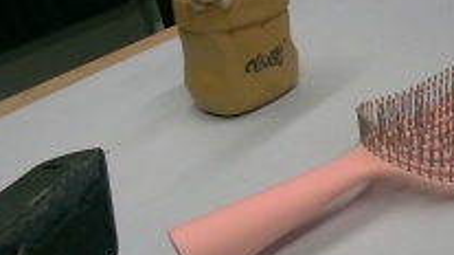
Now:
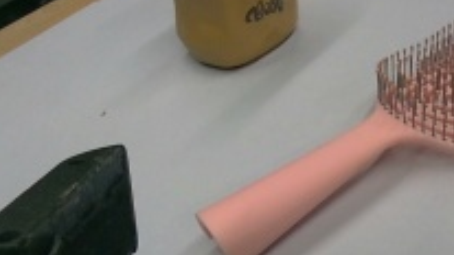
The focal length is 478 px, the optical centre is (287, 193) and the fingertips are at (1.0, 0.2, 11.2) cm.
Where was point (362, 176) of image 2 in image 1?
[341, 210]
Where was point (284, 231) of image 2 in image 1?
[254, 254]
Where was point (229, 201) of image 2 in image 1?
[201, 220]
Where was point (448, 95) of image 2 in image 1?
[427, 136]
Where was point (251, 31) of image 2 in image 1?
[250, 81]
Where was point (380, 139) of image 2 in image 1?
[357, 172]
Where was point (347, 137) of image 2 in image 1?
[325, 169]
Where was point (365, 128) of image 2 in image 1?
[343, 162]
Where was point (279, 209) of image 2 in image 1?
[250, 232]
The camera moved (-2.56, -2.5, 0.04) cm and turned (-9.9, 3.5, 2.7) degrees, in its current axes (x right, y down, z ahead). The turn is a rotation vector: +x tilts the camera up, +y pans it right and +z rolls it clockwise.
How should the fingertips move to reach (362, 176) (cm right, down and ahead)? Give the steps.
In image 1: (341, 210)
Lens distortion: small
Corrected for the turn = (341, 210) rotated by (9.9, -3.5, -2.7) degrees = (311, 125)
Parallax in x = 311 - 362 = -51 px
Pixels from centre = 311 - 287 = 24 px
Depth = (focal length × move right - pixels from centre × move ahead) / parallax = (478 × (-2.56) - 24 × 0.04) / (-51) = (-1223.68 - 0.96) / (-51) = -1224.64 / (-51) = 24.0 cm
Right of the camera = (x - centre x) × depth / focal length = (362 - 287) × 24.0 / 478 = 3.8 cm
Down from the camera = (y - centre y) × depth / focal length = (176 - 193) × 24.0 / 478 = -0.9 cm
From the fingertips = (right, down, depth) - fingertips = (3.8, -0.9, 24.0) - (1.0, 0.2, 11.2) = (2.8, -1.1, 12.8) cm
If I closed now, would that point be between the fingertips? no
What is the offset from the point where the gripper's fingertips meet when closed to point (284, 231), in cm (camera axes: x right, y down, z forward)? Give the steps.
In image 1: (254, 254)
Lens distortion: small
Corrected for the turn = (254, 254) rotated by (9.9, -3.5, -2.7) degrees = (226, 173)
Parallax in x = 226 - 284 = -58 px
Pixels from centre = 226 - 287 = -61 px
Depth = (focal length × move right - pixels from centre × move ahead) / parallax = (478 × (-2.56) - (-61) × 0.04) / (-58) = (-1223.68 - (-2.44)) / (-58) = -1221.24 / (-58) = 21.1 cm
Right of the camera = (x - centre x) × depth / focal length = (284 - 287) × 21.1 / 478 = -0.1 cm
Down from the camera = (y - centre y) × depth / focal length = (231 - 193) × 21.1 / 478 = 1.7 cm
From the fingertips = (right, down, depth) - fingertips = (-0.1, 1.7, 21.1) - (1.0, 0.2, 11.2) = (-1.1, 1.5, 9.9) cm
If I closed now, would that point be between the fingertips? no
